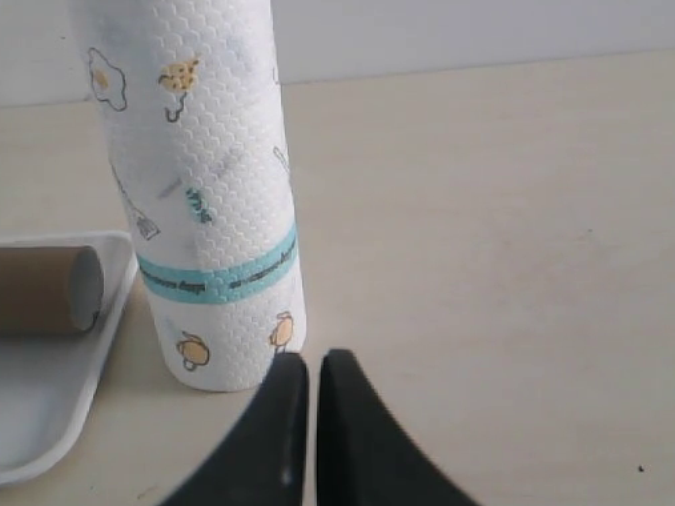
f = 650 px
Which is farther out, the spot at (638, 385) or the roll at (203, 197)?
The spot at (638, 385)
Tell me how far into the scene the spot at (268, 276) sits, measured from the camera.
317 millimeters
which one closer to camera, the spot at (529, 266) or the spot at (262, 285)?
The spot at (262, 285)
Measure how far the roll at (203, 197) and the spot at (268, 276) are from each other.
57 millimeters
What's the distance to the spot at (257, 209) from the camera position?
294 millimeters
